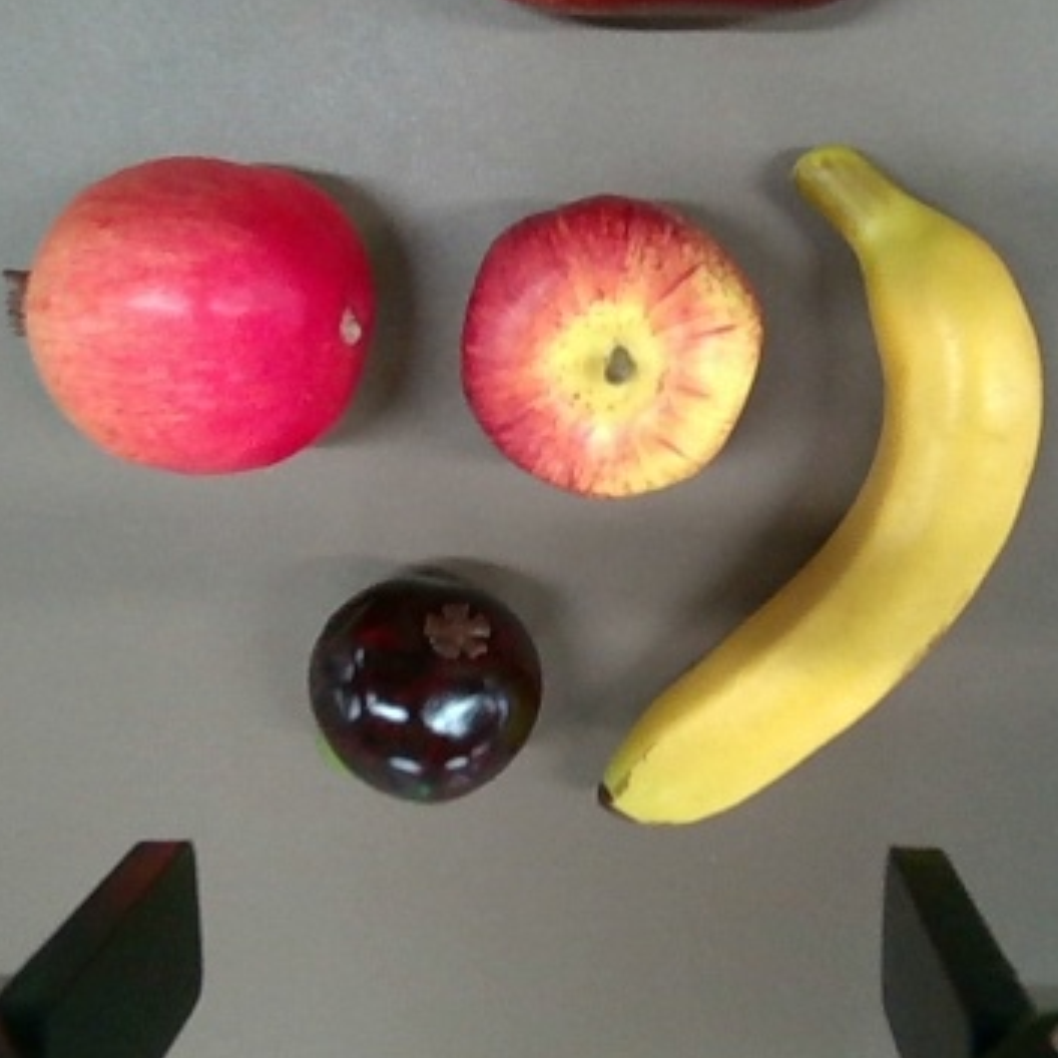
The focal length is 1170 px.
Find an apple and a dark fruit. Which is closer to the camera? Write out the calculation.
Apple: pixel (614, 329), depth: about 25.7 cm
Dark fruit: pixel (428, 680), depth: about 29.3 cm
Comparison: 25.7 < 29.3
Closer: apple
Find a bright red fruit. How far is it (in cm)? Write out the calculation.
Pixel: (199, 299)
Endpoints: (22, 315), (374, 315)
Span in the image = 374 - 22 = 352 px
Real span: about 7.8 cm
Depth = focal length * real span / span in the image = 1170 * 7.8 / 352 = 25.9 cm
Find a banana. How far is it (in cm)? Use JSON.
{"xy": [816, 659], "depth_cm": 30.4}
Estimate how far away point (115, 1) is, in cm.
30.0
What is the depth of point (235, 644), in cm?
34.7
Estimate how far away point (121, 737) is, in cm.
35.6
